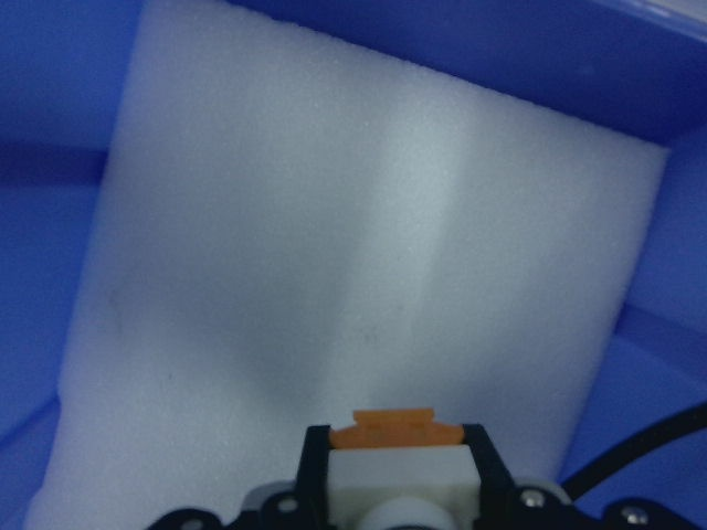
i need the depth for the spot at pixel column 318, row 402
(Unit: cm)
20.7
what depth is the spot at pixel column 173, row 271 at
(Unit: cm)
19.7
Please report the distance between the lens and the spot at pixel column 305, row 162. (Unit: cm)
19.2
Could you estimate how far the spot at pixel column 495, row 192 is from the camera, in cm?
19.7
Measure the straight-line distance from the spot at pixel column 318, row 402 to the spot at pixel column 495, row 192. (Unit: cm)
10.9
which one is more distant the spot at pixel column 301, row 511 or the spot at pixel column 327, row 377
spot at pixel column 327, row 377
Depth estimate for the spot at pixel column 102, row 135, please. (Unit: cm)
18.0
